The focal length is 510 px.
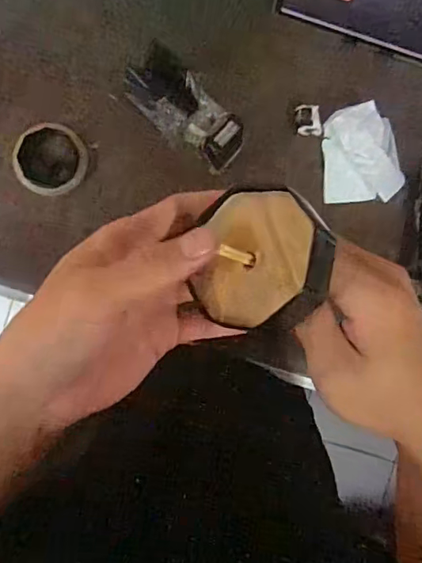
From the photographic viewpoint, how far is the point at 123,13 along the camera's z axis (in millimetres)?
650

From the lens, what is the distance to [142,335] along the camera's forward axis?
11.23 inches

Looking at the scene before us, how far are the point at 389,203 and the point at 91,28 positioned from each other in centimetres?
45.4

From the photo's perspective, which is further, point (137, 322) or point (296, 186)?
point (296, 186)

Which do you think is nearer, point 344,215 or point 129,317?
point 129,317

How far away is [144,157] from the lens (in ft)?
2.204

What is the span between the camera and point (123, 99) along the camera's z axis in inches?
26.33

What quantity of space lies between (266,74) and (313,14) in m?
0.092

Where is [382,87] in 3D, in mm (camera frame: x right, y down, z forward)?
(231, -261, 670)

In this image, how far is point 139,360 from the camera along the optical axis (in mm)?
285

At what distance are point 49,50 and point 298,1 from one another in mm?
326

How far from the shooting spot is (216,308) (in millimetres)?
254

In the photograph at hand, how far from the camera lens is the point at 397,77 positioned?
2.182ft

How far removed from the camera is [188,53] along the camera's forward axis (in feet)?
2.212

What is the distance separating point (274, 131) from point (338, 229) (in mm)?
161

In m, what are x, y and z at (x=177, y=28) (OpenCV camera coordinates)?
(-0.044, -0.336, 0.663)

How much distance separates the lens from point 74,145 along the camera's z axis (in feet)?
2.164

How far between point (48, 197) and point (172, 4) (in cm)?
29.9

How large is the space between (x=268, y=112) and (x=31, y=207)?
0.342m

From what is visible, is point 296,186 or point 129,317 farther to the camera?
point 296,186

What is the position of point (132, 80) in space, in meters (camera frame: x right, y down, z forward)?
(-0.099, -0.254, 0.636)
